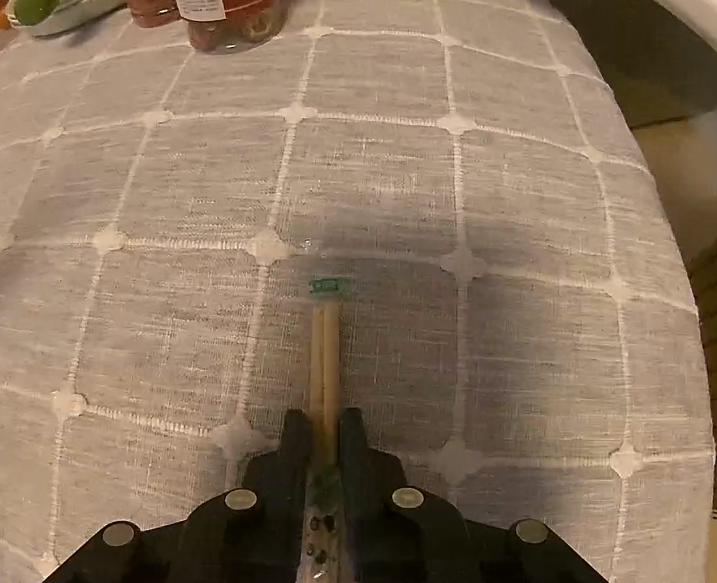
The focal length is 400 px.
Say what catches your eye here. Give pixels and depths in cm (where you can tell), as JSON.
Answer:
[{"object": "clear wrapper", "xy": [324, 344]}, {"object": "grey checked tablecloth", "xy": [193, 253], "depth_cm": 14.3}]

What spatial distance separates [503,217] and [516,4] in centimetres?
20.1

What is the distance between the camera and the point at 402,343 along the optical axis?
0.133 metres

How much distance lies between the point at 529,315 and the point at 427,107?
0.343 feet

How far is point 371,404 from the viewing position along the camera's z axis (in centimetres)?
12.5

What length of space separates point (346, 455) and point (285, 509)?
0.024 meters

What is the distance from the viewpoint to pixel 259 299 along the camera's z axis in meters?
0.137

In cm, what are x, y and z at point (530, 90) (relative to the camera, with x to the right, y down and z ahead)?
(9.3, -10.8, 18.1)

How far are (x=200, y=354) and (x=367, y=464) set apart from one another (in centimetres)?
7.2

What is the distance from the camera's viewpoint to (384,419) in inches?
4.85

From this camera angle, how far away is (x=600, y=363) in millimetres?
131

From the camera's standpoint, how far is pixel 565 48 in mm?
202

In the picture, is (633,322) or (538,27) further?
(538,27)

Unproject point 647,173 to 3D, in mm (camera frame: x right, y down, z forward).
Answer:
(155, -65, 166)

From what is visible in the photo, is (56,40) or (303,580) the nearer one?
(303,580)

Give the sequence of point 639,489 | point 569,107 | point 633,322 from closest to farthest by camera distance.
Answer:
point 639,489 < point 633,322 < point 569,107

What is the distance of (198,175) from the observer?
156 mm

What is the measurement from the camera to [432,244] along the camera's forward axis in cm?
14.6
